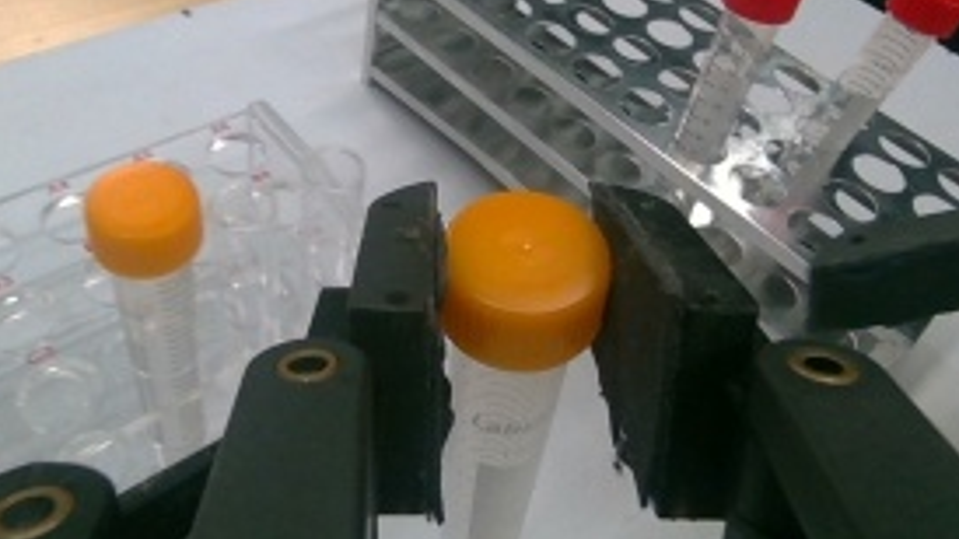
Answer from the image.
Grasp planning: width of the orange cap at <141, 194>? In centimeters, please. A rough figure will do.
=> Roughly 2 cm.
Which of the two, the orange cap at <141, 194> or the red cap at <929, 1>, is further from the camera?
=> The red cap is more distant.
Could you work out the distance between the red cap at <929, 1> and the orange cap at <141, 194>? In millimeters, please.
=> About 227 mm.
